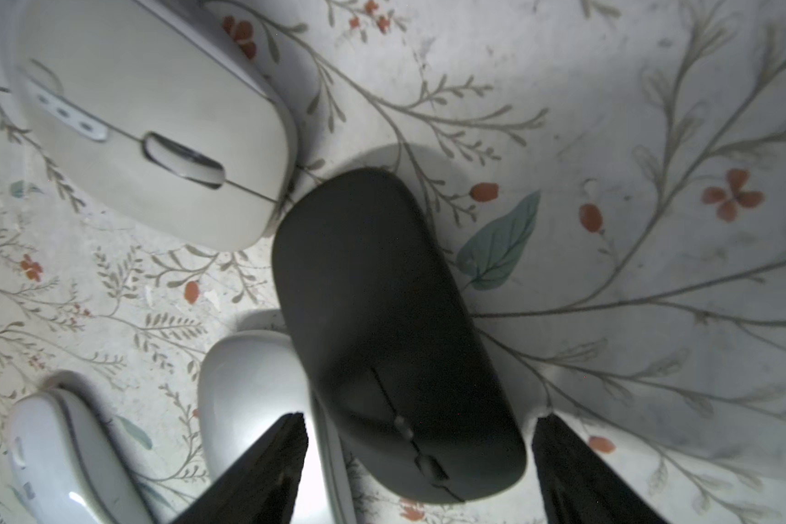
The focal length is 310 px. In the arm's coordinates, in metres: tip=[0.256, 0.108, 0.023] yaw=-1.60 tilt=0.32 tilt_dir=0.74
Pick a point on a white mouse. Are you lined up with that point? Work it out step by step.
White mouse: at (80, 496)
Where the gripper would land: (425, 431)
Gap right in the picture ~ -0.178 m
Gap up in the picture ~ -0.076 m
Picture right, in the arm's axes = (cos(yaw), sin(yaw)) = (cos(-1.60), sin(-1.60)) = (-0.029, -1.000)
Picture up, in the arm's axes = (-sin(yaw), cos(yaw)) = (1.000, -0.029)
Move = gap right * picture right + gap up * picture up = -0.178 * (-0.029, -1.000) + (-0.076) * (1.000, -0.029) = (-0.071, 0.180) m
New position = tip + move = (0.256, 0.108) + (-0.071, 0.180) = (0.185, 0.288) m
Distance to move = sqrt((-0.071)**2 + 0.180**2) = 0.193 m
Lined up (within 0.02 m)? 0.193 >= 0.02, so no
